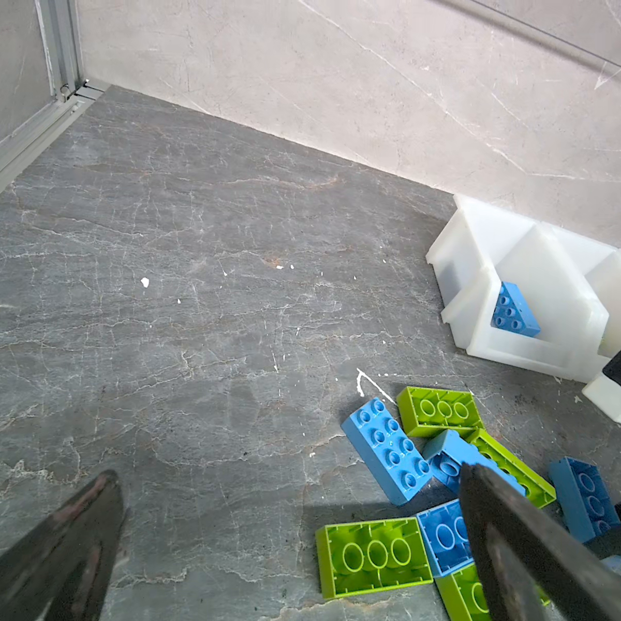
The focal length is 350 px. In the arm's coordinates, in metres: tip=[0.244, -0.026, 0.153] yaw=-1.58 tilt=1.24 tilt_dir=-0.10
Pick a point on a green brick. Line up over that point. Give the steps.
Green brick: pixel (371, 555)
Where the gripper would land: (225, 575)
Gap right in the image ≈ 0.086 m
Gap up in the image ≈ 0.010 m
Image right, in the arm's axes = (cos(yaw), sin(yaw)) = (cos(-1.58), sin(-1.58)) = (-0.009, -1.000)
Image up, in the arm's axes = (-sin(yaw), cos(yaw)) = (1.000, -0.009)
Move = gap right * image right + gap up * image up = 0.086 * (-0.009, -1.000) + 0.010 * (1.000, -0.009) = (0.009, -0.086) m
Goal = tip + move = (0.244, -0.026) + (0.009, -0.086) = (0.253, -0.112) m
Length of the move = sqrt(0.009^2 + (-0.086)^2) = 0.086 m
Lined up to begin with (within 0.02 m)? 0.086 >= 0.02, so no
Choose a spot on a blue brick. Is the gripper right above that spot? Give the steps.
Blue brick: pixel (398, 467)
Where the gripper would land: (225, 575)
Gap right in the image ≈ 0.111 m
Gap up in the image ≈ 0.058 m
Image right, in the arm's axes = (cos(yaw), sin(yaw)) = (cos(-1.58), sin(-1.58)) = (-0.009, -1.000)
Image up, in the arm's axes = (-sin(yaw), cos(yaw)) = (1.000, -0.009)
Move = gap right * image right + gap up * image up = 0.111 * (-0.009, -1.000) + 0.058 * (1.000, -0.009) = (0.057, -0.112) m
Goal = tip + move = (0.244, -0.026) + (0.057, -0.112) = (0.301, -0.138) m
Length of the move = sqrt(0.057^2 + (-0.112)^2) = 0.126 m
Lined up (within 0.02 m)? 0.126 >= 0.02, so no
